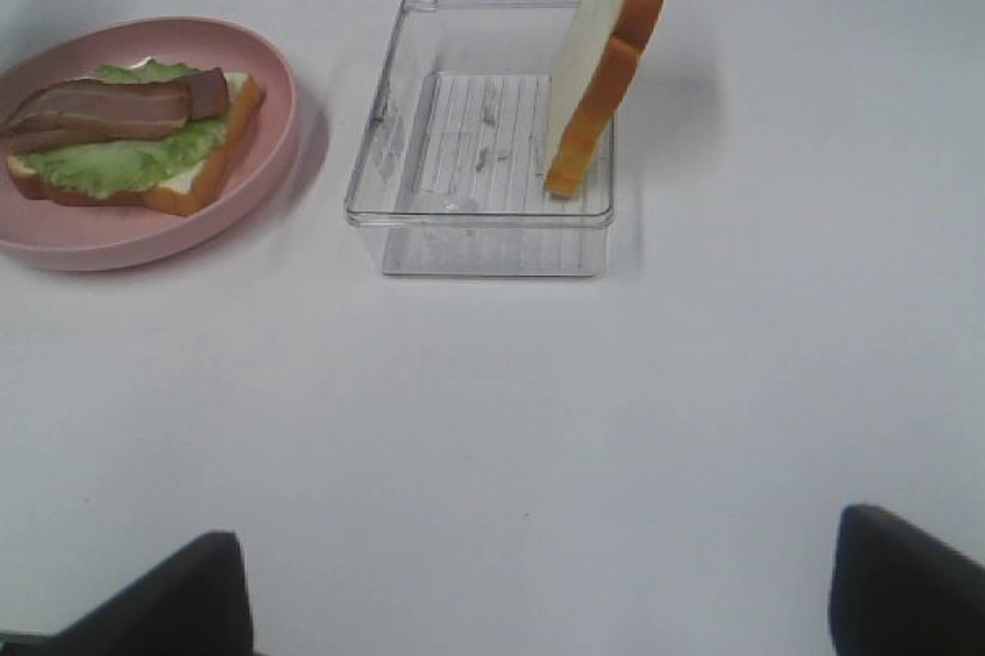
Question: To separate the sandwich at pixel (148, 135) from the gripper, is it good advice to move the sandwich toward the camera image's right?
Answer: no

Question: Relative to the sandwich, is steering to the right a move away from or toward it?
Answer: away from

